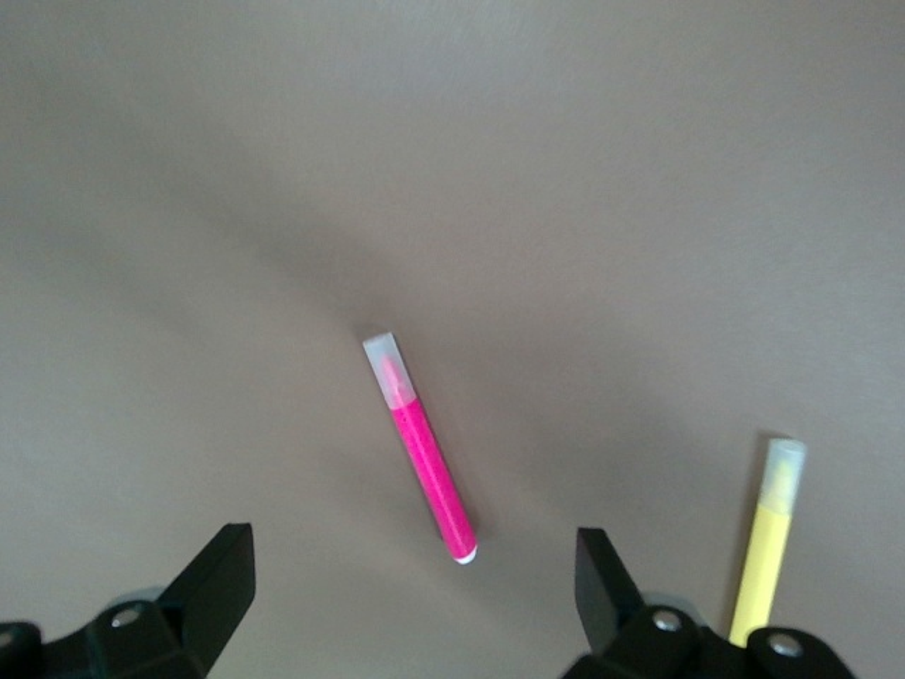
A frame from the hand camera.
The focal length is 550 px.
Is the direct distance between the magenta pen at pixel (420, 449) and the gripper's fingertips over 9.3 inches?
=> no
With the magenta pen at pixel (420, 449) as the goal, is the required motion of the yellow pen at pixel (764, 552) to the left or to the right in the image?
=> left
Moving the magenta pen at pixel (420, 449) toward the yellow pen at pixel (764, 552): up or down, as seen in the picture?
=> down
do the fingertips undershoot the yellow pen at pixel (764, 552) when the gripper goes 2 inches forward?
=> yes
